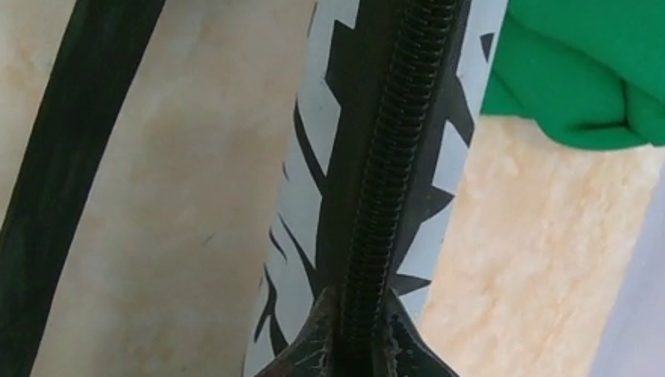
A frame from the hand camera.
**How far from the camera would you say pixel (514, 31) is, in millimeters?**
276 mm.

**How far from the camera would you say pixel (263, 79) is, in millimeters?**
258 mm.

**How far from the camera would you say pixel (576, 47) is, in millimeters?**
281 mm.

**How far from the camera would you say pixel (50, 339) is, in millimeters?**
259 mm.

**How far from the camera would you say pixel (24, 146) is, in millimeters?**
222 mm.

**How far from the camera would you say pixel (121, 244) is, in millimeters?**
257 mm.

